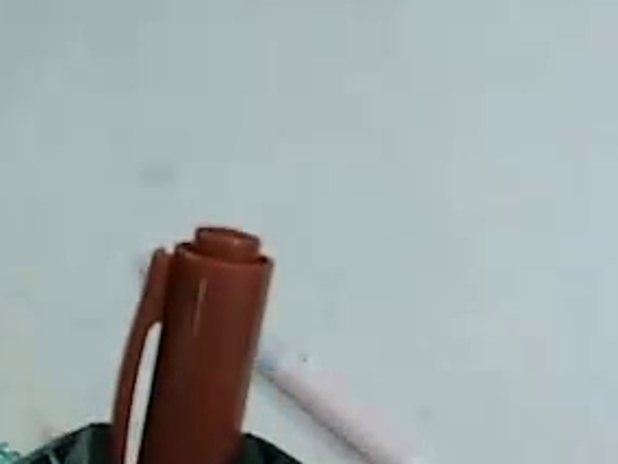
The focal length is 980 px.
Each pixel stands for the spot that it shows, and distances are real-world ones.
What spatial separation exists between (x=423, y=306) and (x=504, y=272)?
1.37 inches

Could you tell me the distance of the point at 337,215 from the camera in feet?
1.291

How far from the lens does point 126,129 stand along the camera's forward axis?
15.78 inches

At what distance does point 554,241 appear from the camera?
397 millimetres

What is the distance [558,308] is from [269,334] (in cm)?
11.0

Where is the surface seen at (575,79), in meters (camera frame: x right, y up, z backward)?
(0.109, 0.062, -0.427)

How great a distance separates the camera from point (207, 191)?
393 mm

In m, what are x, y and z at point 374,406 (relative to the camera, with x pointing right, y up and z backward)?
(0.024, -0.065, -0.362)

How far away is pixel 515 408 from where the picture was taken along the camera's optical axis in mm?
368

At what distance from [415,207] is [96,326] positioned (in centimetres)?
13.5

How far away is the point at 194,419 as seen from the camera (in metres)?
0.129

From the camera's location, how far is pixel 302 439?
35.5cm

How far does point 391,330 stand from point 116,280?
4.24 inches

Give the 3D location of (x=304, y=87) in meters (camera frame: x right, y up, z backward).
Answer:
(-0.002, 0.060, -0.416)

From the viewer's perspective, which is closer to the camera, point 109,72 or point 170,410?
point 170,410

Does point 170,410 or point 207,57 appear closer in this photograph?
point 170,410

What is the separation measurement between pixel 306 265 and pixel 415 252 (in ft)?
0.140

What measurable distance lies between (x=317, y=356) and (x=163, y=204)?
0.087m

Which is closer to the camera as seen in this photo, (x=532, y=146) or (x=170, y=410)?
(x=170, y=410)

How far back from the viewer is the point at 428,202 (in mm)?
399

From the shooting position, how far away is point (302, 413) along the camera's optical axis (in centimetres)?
36.0
